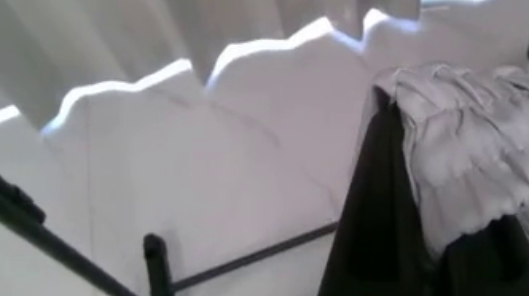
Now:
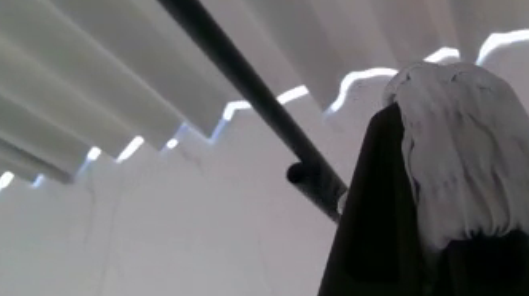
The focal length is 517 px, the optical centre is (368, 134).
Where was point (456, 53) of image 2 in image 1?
[190, 65]
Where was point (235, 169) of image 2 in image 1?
out of view
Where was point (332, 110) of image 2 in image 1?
[50, 129]
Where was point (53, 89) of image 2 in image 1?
out of view
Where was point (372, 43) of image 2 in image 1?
[93, 54]
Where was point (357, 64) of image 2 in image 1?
[79, 78]
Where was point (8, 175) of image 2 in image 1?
out of view
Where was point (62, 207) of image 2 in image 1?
out of view
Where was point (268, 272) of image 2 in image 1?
out of view
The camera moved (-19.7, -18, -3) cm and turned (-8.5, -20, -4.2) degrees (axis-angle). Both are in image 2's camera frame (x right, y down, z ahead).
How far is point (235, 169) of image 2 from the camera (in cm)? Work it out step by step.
Match in image 1: out of view, so can't triangulate
Depth by eye ≈ 148.9 cm
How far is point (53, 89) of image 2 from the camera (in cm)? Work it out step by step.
Match in image 1: out of view, so can't triangulate
Depth by eye ≈ 136.5 cm
